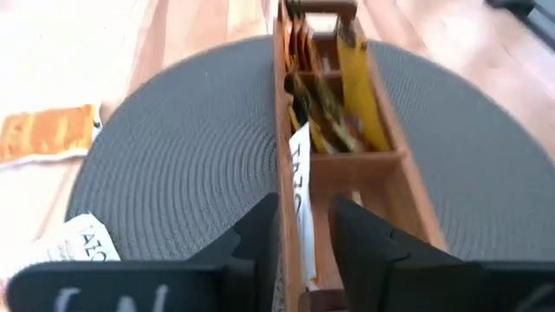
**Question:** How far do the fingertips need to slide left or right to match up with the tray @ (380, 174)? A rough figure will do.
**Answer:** Right: 5 centimetres

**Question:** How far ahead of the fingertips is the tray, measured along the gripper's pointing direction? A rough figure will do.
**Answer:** Approximately 7 centimetres

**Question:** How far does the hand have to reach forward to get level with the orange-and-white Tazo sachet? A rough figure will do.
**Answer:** Approximately 12 centimetres

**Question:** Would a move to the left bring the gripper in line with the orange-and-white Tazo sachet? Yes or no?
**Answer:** Yes

